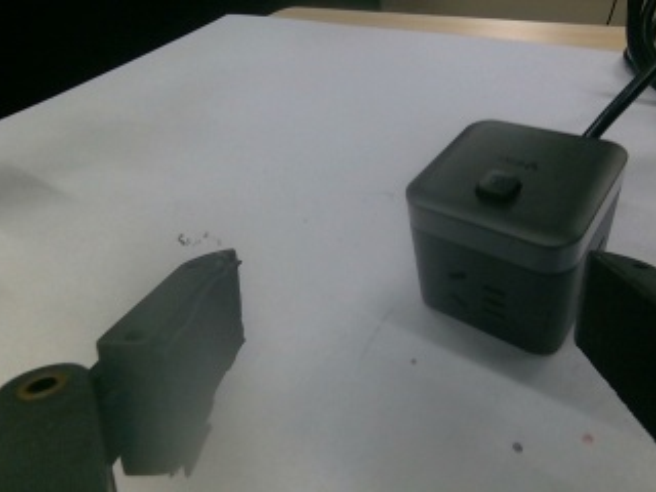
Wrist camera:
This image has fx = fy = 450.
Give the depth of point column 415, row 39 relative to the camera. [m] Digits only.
0.403
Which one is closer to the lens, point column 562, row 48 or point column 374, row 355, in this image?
point column 374, row 355
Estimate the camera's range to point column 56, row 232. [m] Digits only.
0.300
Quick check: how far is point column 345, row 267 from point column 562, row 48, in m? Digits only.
0.263
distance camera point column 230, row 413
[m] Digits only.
0.173
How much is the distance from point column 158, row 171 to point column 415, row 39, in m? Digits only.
0.253
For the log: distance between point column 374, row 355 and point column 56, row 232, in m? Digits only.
0.235
